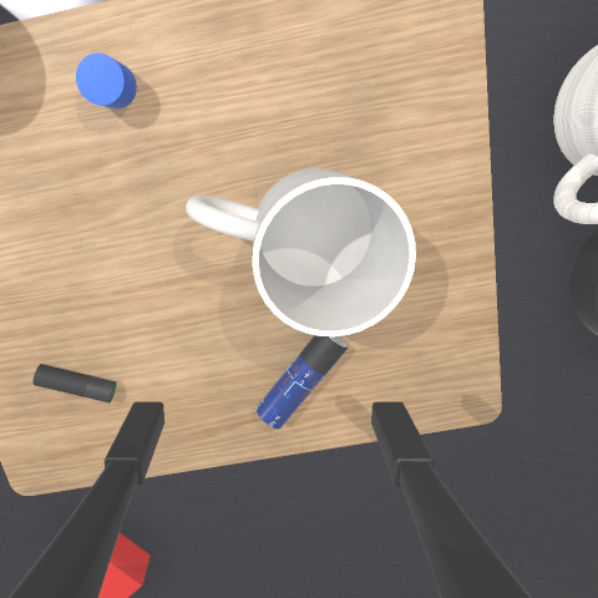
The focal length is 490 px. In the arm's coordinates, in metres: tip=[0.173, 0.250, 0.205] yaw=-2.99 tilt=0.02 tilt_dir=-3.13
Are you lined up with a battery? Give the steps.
Battery: pixel (300, 379)
Spot straight below the gripper: (262, 274)
Gap right in the picture ≈ 0.024 m
Gap up in the picture ≈ -0.061 m
Picture right, in the arm's axes = (cos(yaw), sin(yaw)) = (cos(-2.99), sin(-2.99)) = (-0.989, -0.151)
Picture up, in the arm's axes = (-sin(yaw), cos(yaw)) = (0.151, -0.989)
Move = gap right × picture right + gap up × picture up = 0.024 × (-0.989, -0.151) + (-0.061) × (0.151, -0.989) = (-0.033, 0.057) m
Target = tip + move = (0.173, 0.250) + (-0.033, 0.057) = (0.140, 0.307) m
Distance to move = √((-0.033)² + 0.057²) = 0.066 m
Lined up (within 0.02 m)? 0.066 ≥ 0.02, so no
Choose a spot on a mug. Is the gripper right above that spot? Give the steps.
Mug: pixel (322, 249)
Spot straight below the gripper: (262, 274)
Gap right in the picture ≈ 0.037 m
Gap up in the picture ≈ 0.016 m
Picture right, in the arm's axes = (cos(yaw), sin(yaw)) = (cos(-2.99), sin(-2.99)) = (-0.989, -0.151)
Picture up, in the arm's axes = (-sin(yaw), cos(yaw)) = (0.151, -0.989)
Move = gap right × picture right + gap up × picture up = 0.037 × (-0.989, -0.151) + 0.016 × (0.151, -0.989) = (-0.034, -0.021) m
Target = tip + move = (0.173, 0.250) + (-0.034, -0.021) = (0.139, 0.229) m
Distance to move = √((-0.034)² + (-0.021)²) = 0.040 m
Lined up (within 0.02 m)? 0.040 ≥ 0.02, so no
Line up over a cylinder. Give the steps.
Cylinder: pixel (105, 81)
Spot straight below the gripper: (262, 274)
Gap right in the picture ≈ -0.077 m
Gap up in the picture ≈ 0.109 m
Picture right, in the arm's axes = (cos(yaw), sin(yaw)) = (cos(-2.99), sin(-2.99)) = (-0.989, -0.151)
Picture up, in the arm's axes = (-sin(yaw), cos(yaw)) = (0.151, -0.989)
Move = gap right × picture right + gap up × picture up = -0.077 × (-0.989, -0.151) + 0.109 × (0.151, -0.989) = (0.093, -0.096) m
Target = tip + move = (0.173, 0.250) + (0.093, -0.096) = (0.266, 0.154) m
Distance to move = √(0.093² + (-0.096)²) = 0.134 m
Lined up already (within 0.02 m)? 0.134 ≥ 0.02, so no
